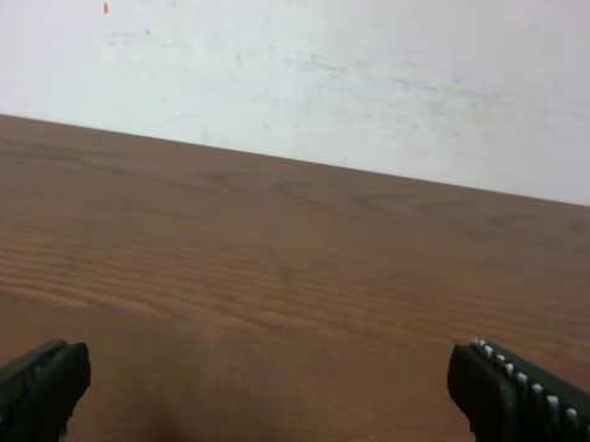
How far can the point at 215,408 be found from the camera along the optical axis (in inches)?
10.20

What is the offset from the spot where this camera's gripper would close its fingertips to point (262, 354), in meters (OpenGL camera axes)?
(-0.019, -0.068, -0.209)

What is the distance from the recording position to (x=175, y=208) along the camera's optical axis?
0.447 m

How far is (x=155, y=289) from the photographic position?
0.336 m

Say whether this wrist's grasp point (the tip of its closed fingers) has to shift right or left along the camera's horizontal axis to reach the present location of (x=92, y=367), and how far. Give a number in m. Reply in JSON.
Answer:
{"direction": "left", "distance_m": 0.132}

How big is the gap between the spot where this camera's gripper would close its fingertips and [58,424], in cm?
4.8

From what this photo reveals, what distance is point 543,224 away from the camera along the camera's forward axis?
604 millimetres

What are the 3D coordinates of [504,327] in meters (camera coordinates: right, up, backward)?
(0.198, -0.101, -0.388)

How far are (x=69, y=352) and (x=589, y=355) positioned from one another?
0.444 metres

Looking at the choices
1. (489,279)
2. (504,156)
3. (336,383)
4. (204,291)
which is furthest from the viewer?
(504,156)

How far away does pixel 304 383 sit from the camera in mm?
290

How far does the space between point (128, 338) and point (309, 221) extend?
0.252m

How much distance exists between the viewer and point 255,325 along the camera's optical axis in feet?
1.071

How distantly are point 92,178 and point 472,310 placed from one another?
1.454ft

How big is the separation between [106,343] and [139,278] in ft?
0.239

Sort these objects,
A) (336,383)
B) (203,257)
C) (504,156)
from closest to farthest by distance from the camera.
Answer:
(336,383), (203,257), (504,156)

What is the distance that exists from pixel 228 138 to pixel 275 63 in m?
0.127

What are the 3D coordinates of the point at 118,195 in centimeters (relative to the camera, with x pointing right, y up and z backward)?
(-20.2, 2.9, -44.5)

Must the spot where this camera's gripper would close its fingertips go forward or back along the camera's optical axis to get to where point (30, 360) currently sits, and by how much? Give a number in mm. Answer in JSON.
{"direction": "back", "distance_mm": 20}

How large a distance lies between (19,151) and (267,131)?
33.0 cm

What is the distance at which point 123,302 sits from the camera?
1.042 ft

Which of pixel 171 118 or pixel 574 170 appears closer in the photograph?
pixel 171 118

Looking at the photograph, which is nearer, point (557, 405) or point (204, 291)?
point (557, 405)

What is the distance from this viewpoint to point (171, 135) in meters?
0.582

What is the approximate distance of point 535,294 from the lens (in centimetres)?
44.7

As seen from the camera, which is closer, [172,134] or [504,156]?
[172,134]

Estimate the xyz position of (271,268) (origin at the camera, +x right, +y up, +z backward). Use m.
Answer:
(-0.024, -0.046, -0.392)
